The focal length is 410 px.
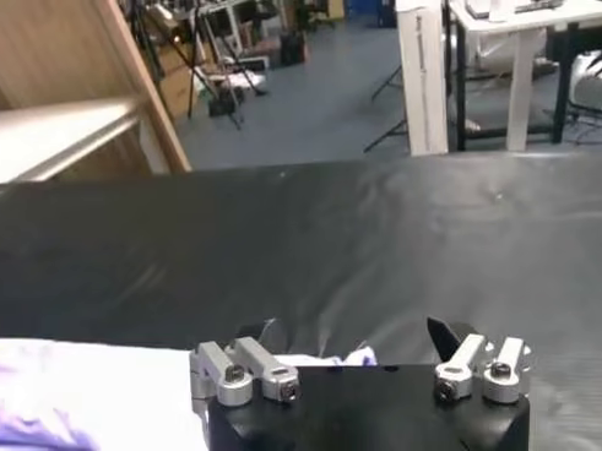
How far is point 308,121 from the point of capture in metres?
3.188

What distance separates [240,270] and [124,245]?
0.182 metres

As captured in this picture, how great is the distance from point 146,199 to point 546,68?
3252 mm

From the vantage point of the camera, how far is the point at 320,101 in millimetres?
3535

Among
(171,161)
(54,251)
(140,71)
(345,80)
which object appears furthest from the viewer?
(345,80)

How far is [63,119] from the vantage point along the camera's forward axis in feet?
4.033

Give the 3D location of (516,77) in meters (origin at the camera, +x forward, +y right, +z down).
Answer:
(1.220, 0.681, -0.466)

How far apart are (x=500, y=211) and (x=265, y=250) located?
24.8 centimetres

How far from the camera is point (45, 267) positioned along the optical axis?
1.667 feet

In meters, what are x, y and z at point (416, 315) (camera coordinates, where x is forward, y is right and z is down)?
(0.315, 0.092, 0.072)

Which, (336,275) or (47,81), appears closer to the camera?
(336,275)

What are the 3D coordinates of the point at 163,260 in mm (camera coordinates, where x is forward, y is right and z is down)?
(463, -152, 39)

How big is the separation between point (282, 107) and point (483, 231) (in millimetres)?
3427

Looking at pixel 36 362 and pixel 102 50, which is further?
pixel 102 50

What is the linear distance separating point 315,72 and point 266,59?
100.1cm

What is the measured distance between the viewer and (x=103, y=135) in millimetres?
1136

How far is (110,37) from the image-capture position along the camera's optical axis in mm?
1484

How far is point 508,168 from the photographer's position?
45.8 cm

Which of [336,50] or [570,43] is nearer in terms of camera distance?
[570,43]

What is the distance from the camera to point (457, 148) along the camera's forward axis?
2190mm

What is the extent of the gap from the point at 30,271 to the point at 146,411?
0.317 m

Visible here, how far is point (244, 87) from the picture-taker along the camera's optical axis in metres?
4.294

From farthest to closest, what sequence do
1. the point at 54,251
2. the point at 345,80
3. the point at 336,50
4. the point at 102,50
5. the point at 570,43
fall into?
1. the point at 336,50
2. the point at 345,80
3. the point at 570,43
4. the point at 102,50
5. the point at 54,251
